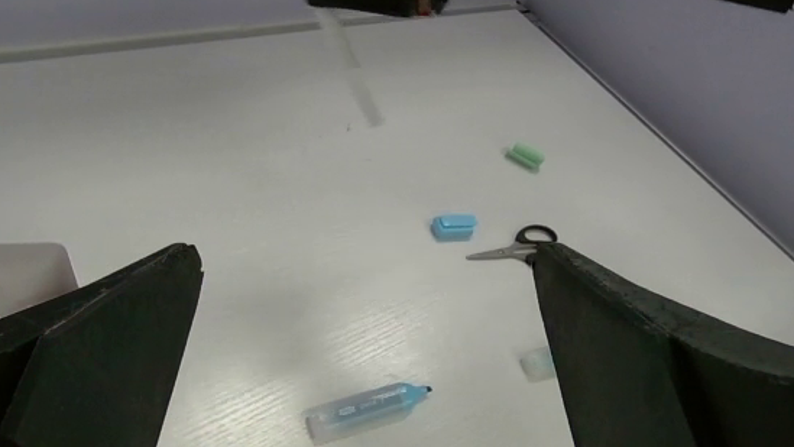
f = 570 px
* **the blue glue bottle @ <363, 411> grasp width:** 27 millimeters.
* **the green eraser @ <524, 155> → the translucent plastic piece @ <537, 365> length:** 276 millimeters.
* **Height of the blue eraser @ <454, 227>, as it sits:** 16 millimeters.
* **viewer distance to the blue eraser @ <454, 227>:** 581 millimeters.
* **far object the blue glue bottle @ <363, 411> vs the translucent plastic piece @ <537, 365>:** The translucent plastic piece.
